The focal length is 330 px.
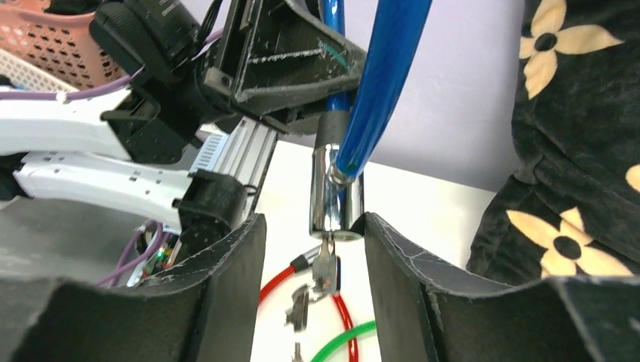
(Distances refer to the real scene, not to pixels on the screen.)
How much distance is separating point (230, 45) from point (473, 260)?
0.499m

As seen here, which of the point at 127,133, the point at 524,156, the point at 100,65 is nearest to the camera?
the point at 127,133

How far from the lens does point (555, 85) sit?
484mm

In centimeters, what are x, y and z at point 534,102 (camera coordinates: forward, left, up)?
(51.3, -34.3, 12.7)

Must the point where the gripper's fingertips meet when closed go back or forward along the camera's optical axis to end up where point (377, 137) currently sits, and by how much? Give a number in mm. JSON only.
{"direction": "back", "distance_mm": 41}

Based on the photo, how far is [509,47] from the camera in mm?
533

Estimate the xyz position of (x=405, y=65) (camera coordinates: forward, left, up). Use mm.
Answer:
(86, -23, 31)

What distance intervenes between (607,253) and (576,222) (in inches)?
2.09

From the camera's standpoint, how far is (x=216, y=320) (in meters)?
0.074

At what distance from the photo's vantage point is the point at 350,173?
0.419 ft

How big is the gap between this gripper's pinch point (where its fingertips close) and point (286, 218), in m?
0.428

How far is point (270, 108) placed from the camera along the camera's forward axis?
0.190 metres

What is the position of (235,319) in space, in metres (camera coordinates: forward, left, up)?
(0.090, 0.023, -0.038)

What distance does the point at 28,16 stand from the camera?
53.4 centimetres

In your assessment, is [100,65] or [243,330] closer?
[243,330]

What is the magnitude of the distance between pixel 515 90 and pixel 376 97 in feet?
1.825

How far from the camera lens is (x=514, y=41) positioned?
525 mm

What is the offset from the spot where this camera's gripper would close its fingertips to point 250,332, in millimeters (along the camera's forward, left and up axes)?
(-38, 22, -35)

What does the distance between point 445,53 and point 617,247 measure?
1.240ft

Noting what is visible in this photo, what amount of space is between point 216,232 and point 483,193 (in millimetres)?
584

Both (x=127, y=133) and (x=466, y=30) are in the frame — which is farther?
(x=466, y=30)

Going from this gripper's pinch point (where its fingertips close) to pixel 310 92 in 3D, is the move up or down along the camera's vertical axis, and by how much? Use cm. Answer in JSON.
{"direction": "up", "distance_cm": 6.3}

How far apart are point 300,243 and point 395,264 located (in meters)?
0.466

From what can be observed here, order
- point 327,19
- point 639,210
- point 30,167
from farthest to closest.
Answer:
point 639,210 → point 30,167 → point 327,19

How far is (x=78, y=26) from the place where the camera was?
1.804 feet

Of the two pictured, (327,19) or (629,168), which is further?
(629,168)

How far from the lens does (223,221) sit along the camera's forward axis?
1.272 ft
